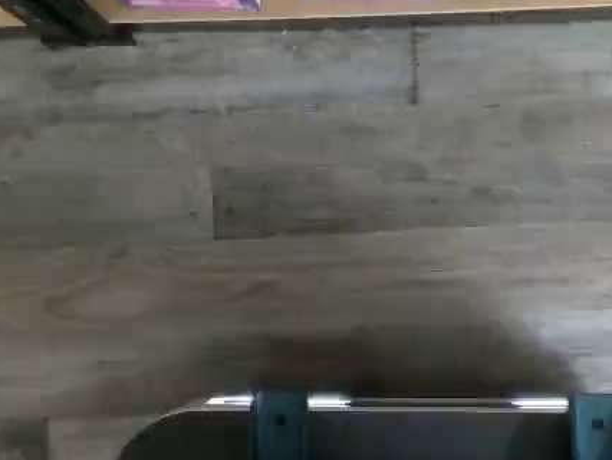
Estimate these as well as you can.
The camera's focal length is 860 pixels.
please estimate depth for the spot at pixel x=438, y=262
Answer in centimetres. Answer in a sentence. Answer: I'd say 97.6 centimeters.
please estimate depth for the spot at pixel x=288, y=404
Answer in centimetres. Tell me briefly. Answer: Maybe 65.2 centimeters.
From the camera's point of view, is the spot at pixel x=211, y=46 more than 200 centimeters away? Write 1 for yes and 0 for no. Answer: 0
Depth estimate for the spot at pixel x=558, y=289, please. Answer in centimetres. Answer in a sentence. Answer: It's 95.9 centimeters away.
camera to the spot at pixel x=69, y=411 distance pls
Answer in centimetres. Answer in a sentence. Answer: I'd estimate 101.1 centimeters.
